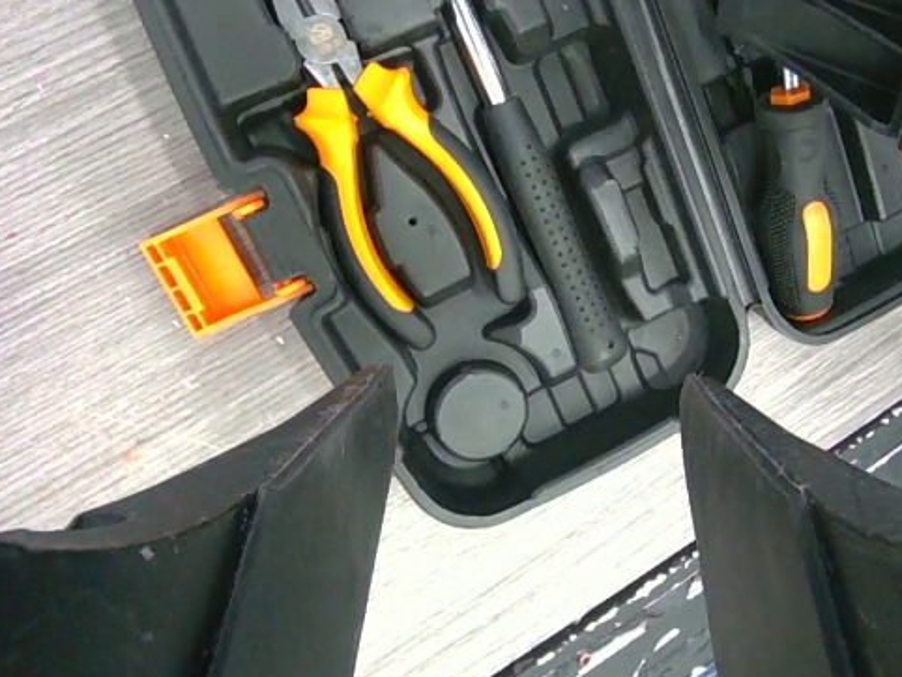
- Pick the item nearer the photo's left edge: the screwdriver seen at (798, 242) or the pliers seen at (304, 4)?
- The pliers
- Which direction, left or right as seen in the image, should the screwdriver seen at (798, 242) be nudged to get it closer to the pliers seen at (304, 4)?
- Left
